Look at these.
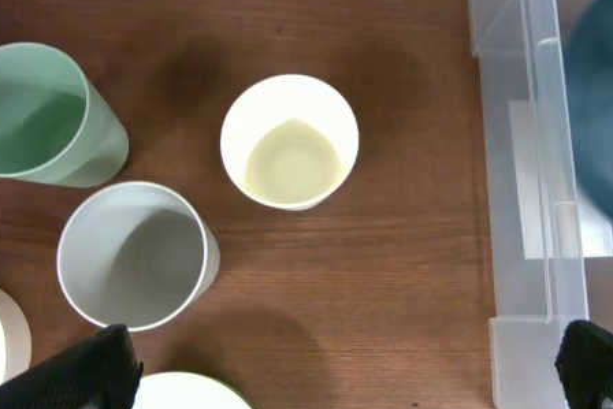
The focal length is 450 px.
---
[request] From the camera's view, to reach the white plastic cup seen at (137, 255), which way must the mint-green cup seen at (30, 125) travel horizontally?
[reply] right
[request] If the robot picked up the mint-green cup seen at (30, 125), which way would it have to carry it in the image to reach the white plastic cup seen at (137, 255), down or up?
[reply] down
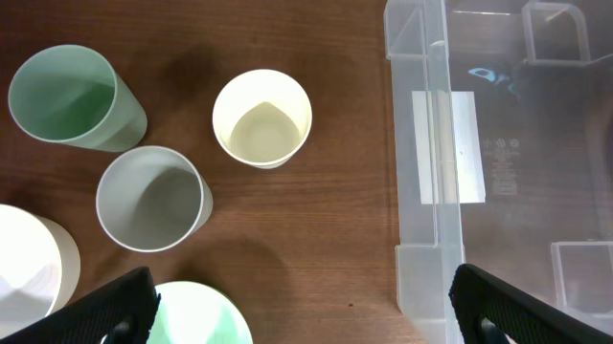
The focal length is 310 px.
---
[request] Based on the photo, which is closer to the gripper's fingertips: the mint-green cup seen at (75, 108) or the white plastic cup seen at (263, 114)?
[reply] the white plastic cup
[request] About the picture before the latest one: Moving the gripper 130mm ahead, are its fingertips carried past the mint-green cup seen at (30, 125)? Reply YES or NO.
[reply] NO
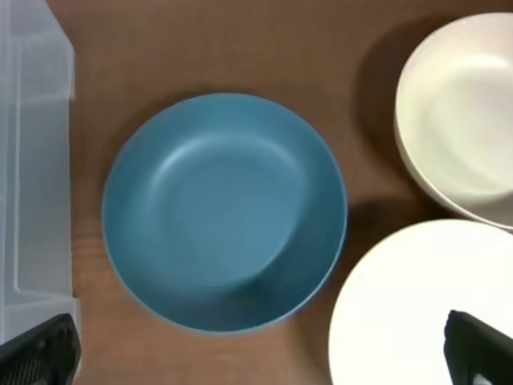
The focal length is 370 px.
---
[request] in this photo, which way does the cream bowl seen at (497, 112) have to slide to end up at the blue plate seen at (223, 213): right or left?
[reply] left
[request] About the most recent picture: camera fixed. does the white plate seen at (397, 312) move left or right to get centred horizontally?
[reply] left
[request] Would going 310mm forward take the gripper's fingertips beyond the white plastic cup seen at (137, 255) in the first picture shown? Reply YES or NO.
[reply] YES
